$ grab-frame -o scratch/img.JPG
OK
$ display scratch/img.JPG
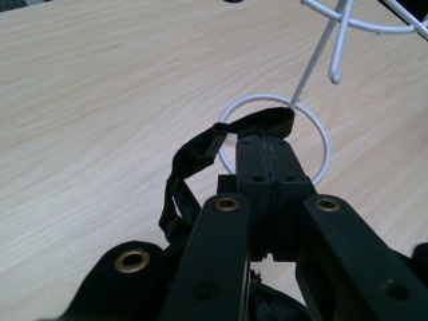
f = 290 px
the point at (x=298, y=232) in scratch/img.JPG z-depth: 0.08 m
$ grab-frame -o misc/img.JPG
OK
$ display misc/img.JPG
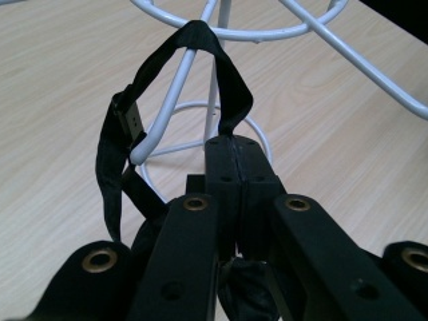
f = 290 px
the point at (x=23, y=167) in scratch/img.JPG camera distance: 0.30 m
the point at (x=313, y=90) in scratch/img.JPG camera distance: 0.39 m
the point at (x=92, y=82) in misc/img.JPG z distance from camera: 0.33 m
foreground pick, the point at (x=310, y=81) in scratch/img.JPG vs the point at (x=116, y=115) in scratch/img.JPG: the point at (x=116, y=115) in scratch/img.JPG
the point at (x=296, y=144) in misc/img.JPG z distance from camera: 0.33 m
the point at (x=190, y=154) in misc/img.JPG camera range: 0.30 m
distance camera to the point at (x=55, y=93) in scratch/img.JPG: 0.34 m
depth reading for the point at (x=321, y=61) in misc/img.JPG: 0.39 m
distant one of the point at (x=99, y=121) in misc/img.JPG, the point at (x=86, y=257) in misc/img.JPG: the point at (x=99, y=121) in misc/img.JPG
